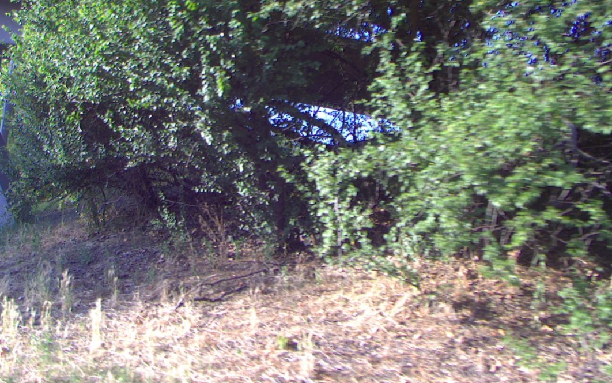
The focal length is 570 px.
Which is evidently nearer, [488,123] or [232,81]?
[488,123]

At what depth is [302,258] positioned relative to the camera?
6.62 m

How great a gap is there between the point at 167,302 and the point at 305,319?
4.91 feet

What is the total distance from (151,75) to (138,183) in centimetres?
246

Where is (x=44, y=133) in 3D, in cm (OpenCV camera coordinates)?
(-393, -85, 816)

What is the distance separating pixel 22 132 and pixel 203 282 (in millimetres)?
5957

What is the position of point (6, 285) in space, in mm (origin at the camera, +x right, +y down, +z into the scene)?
(-3323, 1001, 5895)

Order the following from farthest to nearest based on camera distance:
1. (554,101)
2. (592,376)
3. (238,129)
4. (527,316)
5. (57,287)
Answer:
(57,287) > (238,129) > (527,316) > (592,376) > (554,101)

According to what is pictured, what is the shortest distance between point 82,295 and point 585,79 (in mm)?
5006

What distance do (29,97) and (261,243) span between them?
3.91 m

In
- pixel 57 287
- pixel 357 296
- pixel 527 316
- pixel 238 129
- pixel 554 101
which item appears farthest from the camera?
pixel 57 287

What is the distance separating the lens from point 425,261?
5829 mm

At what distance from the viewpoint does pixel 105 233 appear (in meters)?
8.95

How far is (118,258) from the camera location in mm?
7028

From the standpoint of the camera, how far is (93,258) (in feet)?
24.0

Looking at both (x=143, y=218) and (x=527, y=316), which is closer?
(x=527, y=316)

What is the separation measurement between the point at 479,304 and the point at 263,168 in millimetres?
2770

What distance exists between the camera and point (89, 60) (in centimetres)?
623

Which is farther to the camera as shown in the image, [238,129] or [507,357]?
[238,129]

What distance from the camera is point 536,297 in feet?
17.0

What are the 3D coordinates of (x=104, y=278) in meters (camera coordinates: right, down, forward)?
(-2.40, 1.00, 6.47)

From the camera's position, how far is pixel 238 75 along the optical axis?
16.8 ft

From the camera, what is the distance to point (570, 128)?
11.0 feet
